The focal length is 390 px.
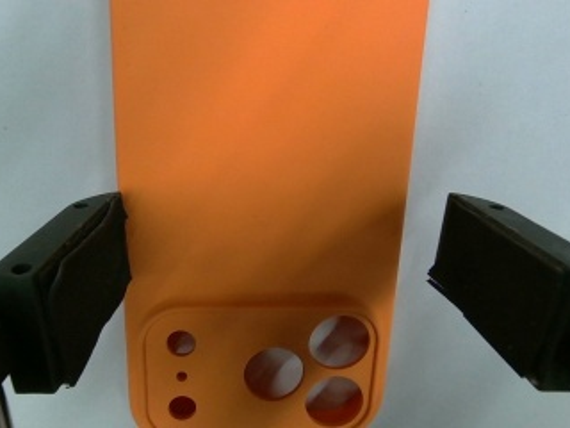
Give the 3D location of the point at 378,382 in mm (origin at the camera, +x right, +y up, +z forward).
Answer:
(25, -45, 105)

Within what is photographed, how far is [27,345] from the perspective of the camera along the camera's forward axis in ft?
0.202

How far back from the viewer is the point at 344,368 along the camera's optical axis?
10.3 cm

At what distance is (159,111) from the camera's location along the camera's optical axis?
8.5 centimetres

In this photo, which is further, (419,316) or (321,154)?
(419,316)

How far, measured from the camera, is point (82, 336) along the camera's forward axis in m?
0.070

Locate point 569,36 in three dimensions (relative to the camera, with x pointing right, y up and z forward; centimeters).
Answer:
(8.0, 5.0, 11.5)

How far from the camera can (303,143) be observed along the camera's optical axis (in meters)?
0.090

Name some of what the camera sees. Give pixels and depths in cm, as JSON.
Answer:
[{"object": "orange phone case", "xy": [268, 161], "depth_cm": 9.0}]

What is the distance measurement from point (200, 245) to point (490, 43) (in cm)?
9.8

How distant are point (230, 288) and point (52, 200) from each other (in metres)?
0.057

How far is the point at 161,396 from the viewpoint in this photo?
9.7 cm

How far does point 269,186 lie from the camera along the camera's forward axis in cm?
9.1

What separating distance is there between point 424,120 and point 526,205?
4.4 cm

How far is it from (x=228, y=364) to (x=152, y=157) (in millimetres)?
55

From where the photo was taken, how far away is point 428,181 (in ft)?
0.389
